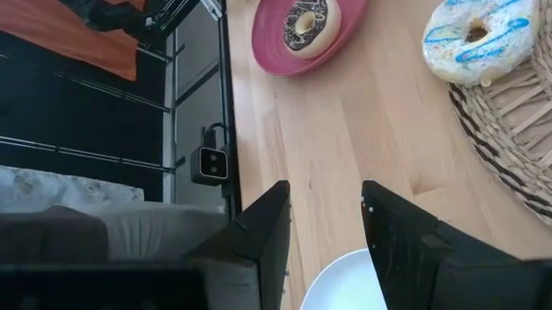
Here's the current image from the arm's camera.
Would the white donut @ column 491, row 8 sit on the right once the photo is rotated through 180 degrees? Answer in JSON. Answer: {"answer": "no"}
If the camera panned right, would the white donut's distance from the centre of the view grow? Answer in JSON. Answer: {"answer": "no"}
